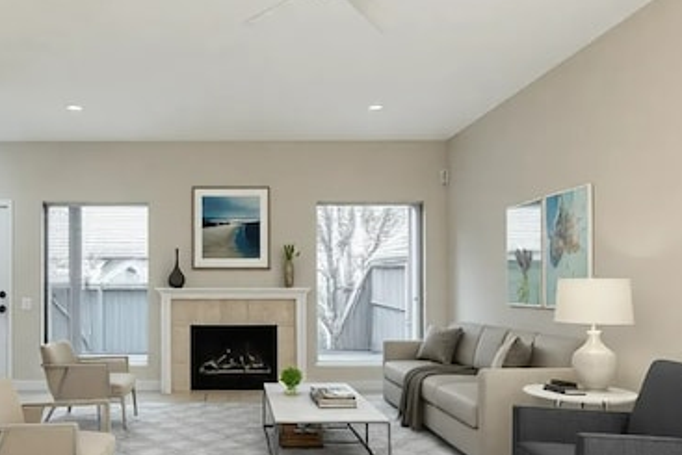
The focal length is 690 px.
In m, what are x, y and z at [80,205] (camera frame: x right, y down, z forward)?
(-3.06, -0.26, 7.84)

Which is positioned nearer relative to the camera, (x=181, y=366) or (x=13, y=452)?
(x=13, y=452)

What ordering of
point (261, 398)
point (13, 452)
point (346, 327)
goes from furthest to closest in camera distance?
point (346, 327)
point (261, 398)
point (13, 452)

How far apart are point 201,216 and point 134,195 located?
32.3 inches

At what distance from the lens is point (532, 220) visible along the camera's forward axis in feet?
19.7

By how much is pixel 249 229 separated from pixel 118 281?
1.71 metres

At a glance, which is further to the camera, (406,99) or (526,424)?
(406,99)

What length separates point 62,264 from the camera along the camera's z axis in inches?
312

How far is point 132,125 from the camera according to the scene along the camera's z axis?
23.2 feet

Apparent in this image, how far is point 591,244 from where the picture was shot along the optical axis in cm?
499

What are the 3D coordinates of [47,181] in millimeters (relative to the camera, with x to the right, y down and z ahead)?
(-3422, -545, 7724)

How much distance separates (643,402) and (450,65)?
289 centimetres

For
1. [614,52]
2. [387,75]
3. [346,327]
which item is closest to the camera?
[614,52]

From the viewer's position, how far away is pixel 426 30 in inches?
185

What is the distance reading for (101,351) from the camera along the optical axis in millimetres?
7973

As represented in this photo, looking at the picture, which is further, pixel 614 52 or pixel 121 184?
pixel 121 184

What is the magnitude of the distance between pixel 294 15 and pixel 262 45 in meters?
0.56

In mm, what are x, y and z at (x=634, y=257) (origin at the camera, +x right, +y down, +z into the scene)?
(1765, 185, 4505)

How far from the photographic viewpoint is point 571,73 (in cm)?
537

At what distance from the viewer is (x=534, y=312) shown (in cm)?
593

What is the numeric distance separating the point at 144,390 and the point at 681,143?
5.84 meters

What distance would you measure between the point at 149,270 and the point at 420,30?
455cm

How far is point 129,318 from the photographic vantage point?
7988 millimetres
